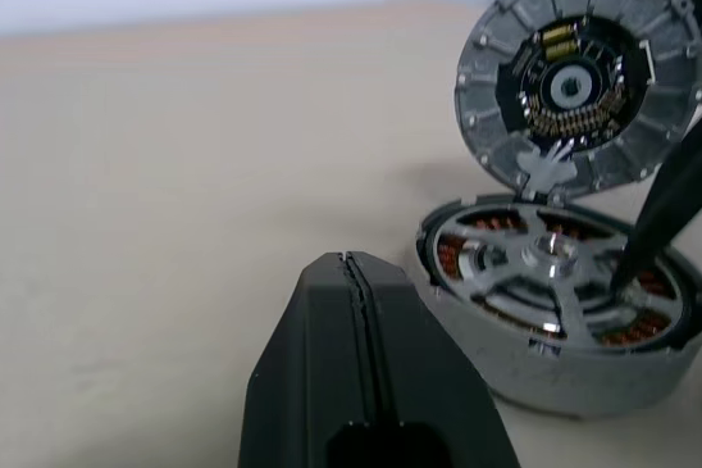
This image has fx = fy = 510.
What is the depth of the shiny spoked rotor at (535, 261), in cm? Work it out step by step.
Physical size ≈ 7.3 cm
Opposite edges: (459, 209), (657, 344)
Apparent size = √((657 - 459)² + (344 - 209)²) = 240 px
Depth = focal length · physical size / apparent size = 510 · 7.3 / 240 = 15.5 cm
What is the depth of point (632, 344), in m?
0.137
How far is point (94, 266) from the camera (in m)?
0.197
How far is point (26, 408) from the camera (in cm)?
14.2
